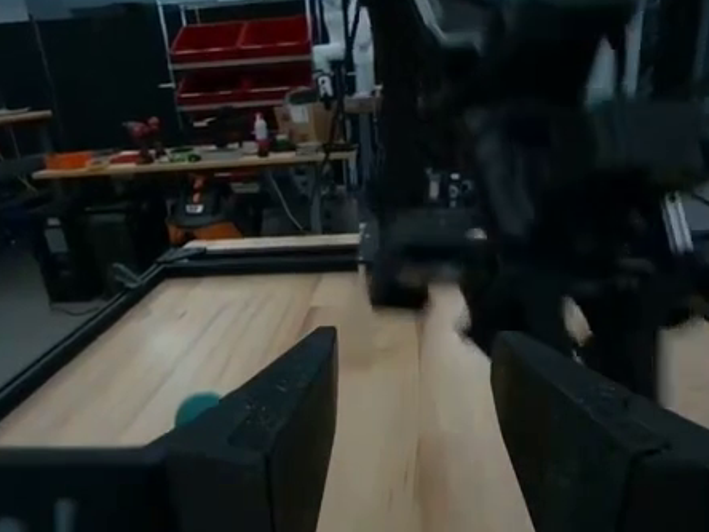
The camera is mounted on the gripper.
- Estimate how far from the lens the spot at (221, 251) is. No need to be exact.
- 87 cm
- Need the farther of the spot at (606, 141) and the spot at (146, 424) from the camera.
- the spot at (146, 424)
- How far is the spot at (146, 181) from me, looking through this camera? No need to be exact.
- 304 cm
- Need depth of the spot at (31, 170) from the camera. No need to be exact.
- 334 cm
- From this vantage point, how far off is the spot at (203, 294)? No need to be exact.
- 74 cm
- i need the depth for the spot at (206, 278)
No need to be exact.
- 80 cm
- Quick check: how far is the spot at (221, 251) from the spot at (31, 170)? No need to be exact.
- 312 cm
